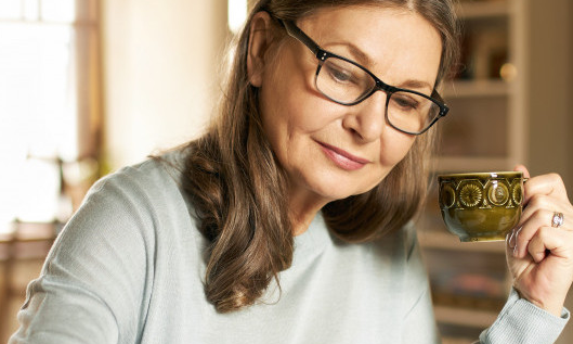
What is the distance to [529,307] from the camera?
127 centimetres

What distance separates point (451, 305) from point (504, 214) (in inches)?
131

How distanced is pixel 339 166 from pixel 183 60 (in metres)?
5.02

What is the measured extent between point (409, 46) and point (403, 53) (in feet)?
0.04

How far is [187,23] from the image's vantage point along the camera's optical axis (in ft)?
20.2

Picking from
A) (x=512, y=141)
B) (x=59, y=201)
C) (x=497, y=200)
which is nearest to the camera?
(x=497, y=200)

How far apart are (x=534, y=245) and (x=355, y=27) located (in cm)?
31

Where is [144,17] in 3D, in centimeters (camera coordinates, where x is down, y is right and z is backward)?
(-86, -80, -644)

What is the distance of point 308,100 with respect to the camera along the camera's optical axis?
1227 mm

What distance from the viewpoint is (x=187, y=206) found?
1.29 metres

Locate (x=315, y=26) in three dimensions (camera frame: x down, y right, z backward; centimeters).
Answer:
(-16, 3, -124)

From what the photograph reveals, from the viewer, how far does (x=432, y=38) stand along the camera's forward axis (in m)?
1.26

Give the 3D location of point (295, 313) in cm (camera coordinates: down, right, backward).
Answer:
(17, 1, -133)

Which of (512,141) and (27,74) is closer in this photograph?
(512,141)

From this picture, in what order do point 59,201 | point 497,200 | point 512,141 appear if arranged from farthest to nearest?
1. point 59,201
2. point 512,141
3. point 497,200

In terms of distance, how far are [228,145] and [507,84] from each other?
3185 millimetres

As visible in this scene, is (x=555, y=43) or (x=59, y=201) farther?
(x=59, y=201)

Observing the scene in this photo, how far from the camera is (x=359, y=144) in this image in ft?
4.04

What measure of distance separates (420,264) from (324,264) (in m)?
0.17

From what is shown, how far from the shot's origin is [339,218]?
1.43 meters

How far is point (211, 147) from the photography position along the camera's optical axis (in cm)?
135

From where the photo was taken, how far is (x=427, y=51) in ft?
4.11

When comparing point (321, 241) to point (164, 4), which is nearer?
point (321, 241)
